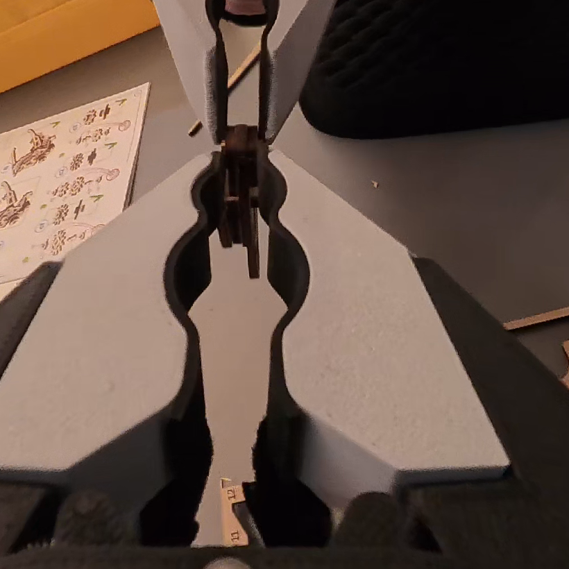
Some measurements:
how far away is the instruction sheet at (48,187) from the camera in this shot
36 cm
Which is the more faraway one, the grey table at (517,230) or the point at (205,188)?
The grey table at (517,230)
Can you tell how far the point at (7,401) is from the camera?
7 cm
